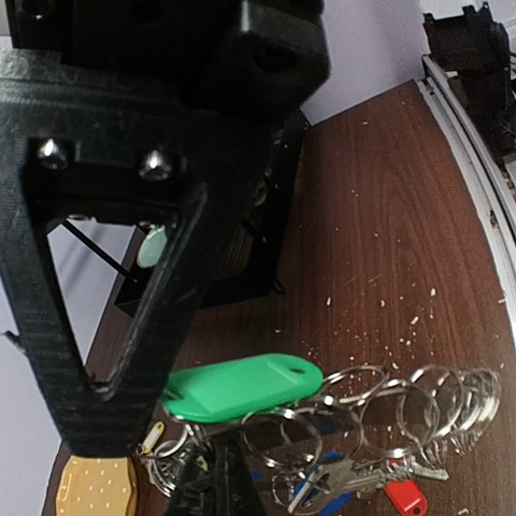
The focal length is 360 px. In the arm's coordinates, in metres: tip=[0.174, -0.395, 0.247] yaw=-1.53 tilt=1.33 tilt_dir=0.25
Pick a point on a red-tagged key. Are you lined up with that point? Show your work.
Red-tagged key: at (406, 495)
Going straight down, the gripper lands at: (215, 453)
Error right in the picture ≈ 0.000 m
Error up in the picture ≈ 0.006 m, after correcting for the viewing angle (in raw pixels, the point is below the landing spot)
Picture right, in the arm's axes = (cos(yaw), sin(yaw)) = (cos(-1.53), sin(-1.53)) = (0.041, -0.999)
Picture up, in the arm's axes = (-sin(yaw), cos(yaw)) = (0.999, 0.041)
Move = error right × picture right + error up × picture up = 0.000 × (0.041, -0.999) + 0.006 × (0.999, 0.041) = (0.006, 0.000) m
Target = tip + move = (0.174, -0.395) + (0.006, 0.000) = (0.180, -0.395) m
Length of the move = √(0.006² + 0.000²) = 0.006 m
Lined up (within 0.02 m)? 0.006 < 0.02, so yes
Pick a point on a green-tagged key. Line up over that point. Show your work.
Green-tagged key: at (217, 392)
Going straight down, the gripper lands at: (215, 453)
Error right in the picture ≈ 0.009 m
Error up in the picture ≈ 0.012 m
Picture right, in the arm's axes = (cos(yaw), sin(yaw)) = (cos(-1.53), sin(-1.53)) = (0.041, -0.999)
Picture up, in the arm's axes = (-sin(yaw), cos(yaw)) = (0.999, 0.041)
Move = error right × picture right + error up × picture up = 0.009 × (0.041, -0.999) + 0.012 × (0.999, 0.041) = (0.012, -0.008) m
Target = tip + move = (0.174, -0.395) + (0.012, -0.008) = (0.186, -0.403) m
Length of the move = √(0.012² + (-0.008)²) = 0.014 m
Lined up to begin with (within 0.02 m)? 0.014 < 0.02, so yes
